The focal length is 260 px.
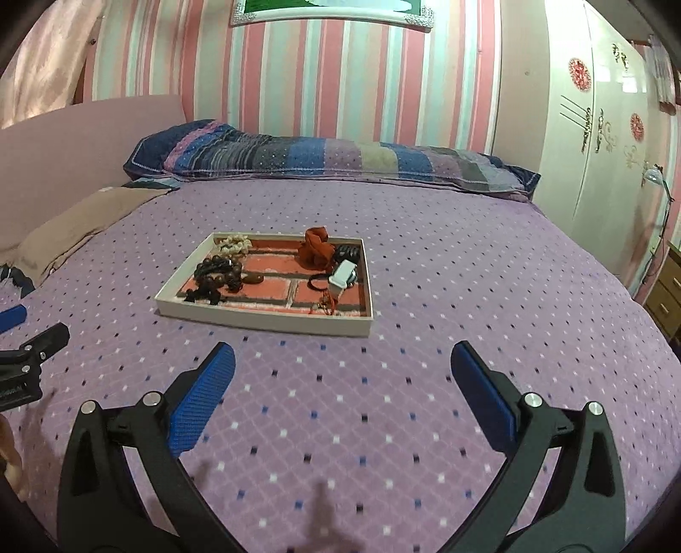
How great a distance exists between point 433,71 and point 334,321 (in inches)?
70.49

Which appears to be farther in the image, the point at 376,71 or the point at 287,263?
the point at 376,71

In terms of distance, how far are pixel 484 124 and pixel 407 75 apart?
64.0 centimetres

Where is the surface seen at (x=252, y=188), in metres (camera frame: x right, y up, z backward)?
(-0.345, 0.323, -0.961)

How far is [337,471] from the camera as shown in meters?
0.19

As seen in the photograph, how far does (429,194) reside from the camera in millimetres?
1027

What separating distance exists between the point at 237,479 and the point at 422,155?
1.30 meters

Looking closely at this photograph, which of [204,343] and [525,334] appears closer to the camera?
[204,343]

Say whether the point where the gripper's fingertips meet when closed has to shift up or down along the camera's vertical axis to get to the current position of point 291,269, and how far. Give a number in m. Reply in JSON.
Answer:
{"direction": "up", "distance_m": 0.039}

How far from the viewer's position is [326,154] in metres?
1.08

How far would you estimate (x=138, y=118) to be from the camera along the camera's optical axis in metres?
1.00

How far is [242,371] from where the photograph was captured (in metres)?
0.29

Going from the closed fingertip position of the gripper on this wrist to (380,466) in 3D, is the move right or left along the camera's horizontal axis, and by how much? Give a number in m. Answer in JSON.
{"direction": "right", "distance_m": 0.038}

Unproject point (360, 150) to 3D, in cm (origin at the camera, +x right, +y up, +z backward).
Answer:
(9.4, 54.5, -110.6)

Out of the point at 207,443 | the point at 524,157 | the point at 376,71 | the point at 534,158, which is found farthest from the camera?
the point at 376,71

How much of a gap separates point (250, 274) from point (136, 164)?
1227 mm

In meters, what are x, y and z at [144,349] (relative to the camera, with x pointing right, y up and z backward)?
(-0.274, -0.111, -0.281)

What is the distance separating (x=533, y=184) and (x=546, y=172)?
0.406 feet

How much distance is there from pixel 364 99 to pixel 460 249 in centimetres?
135.4

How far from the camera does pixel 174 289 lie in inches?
15.30

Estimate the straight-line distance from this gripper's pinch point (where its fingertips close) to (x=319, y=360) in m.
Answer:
0.20

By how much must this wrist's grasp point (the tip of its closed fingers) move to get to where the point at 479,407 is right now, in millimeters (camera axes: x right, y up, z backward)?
(51, -15, 51)

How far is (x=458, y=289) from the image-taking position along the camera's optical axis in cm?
46.1

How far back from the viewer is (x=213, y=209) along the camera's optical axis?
2.414 ft

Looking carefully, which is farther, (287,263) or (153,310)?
(287,263)

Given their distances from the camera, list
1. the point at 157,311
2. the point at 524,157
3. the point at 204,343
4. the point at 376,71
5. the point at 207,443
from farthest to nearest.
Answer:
the point at 376,71, the point at 524,157, the point at 157,311, the point at 204,343, the point at 207,443

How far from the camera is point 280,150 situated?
3.613 ft
